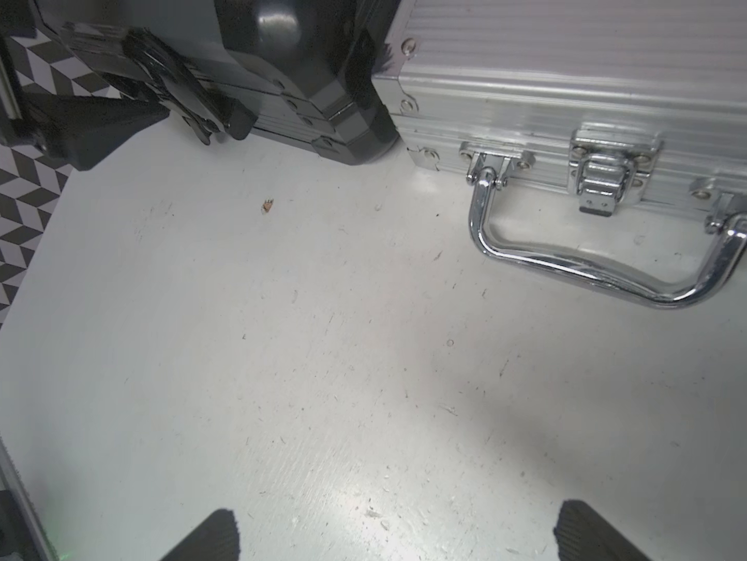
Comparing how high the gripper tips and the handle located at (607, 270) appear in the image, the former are lower.
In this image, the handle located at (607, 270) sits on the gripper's right.
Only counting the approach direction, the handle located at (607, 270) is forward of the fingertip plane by 3.3 inches.
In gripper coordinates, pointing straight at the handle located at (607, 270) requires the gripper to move up.
